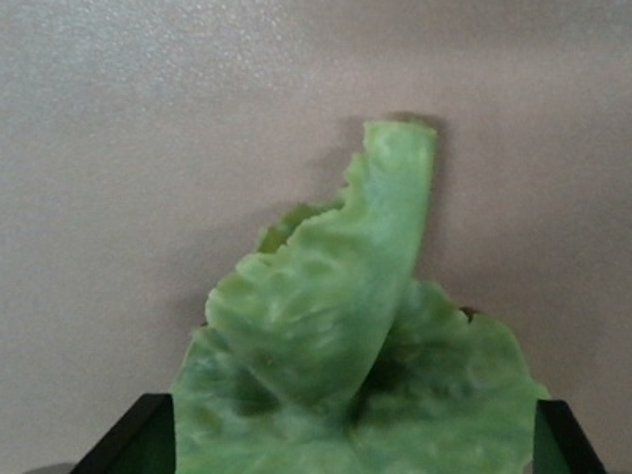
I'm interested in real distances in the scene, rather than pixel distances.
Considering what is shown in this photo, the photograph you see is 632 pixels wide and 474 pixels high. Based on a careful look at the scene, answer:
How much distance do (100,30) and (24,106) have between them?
2.8 cm

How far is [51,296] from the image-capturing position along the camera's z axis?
6.99 inches

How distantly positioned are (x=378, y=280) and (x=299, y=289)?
0.018m

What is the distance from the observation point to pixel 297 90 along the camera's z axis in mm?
146

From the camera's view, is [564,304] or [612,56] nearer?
[612,56]

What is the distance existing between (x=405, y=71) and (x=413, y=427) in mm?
89

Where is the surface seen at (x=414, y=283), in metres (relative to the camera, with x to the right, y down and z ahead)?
(0.026, 0.012, 0.157)

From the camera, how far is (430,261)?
15.7 cm

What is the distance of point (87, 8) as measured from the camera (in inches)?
5.76

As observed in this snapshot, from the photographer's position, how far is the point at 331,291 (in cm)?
14.2

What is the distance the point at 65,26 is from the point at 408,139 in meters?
0.085

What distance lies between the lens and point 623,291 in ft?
0.499

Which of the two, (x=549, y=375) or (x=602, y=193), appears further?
(x=549, y=375)

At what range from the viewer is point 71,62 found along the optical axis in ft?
0.498

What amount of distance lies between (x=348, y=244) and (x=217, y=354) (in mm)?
47

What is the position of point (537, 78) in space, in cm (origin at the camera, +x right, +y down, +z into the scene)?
(5.2, -3.7, 13.6)

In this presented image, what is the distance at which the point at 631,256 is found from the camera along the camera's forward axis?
148mm

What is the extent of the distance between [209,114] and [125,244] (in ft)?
0.141

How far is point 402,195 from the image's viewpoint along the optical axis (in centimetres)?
13.8

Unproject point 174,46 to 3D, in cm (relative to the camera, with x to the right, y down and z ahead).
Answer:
(-3.3, -4.5, 14.6)

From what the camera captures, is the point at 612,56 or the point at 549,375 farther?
the point at 549,375
